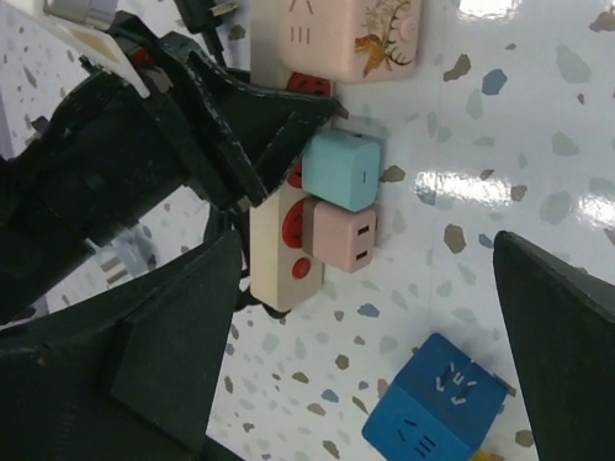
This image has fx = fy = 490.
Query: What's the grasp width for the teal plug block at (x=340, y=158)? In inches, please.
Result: 1.9
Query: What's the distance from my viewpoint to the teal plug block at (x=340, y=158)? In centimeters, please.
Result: 29.1
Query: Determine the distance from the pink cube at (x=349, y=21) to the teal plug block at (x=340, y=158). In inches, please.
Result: 3.4
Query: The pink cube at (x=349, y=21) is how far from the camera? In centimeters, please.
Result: 23.1
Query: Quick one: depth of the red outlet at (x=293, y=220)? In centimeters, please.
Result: 32.4
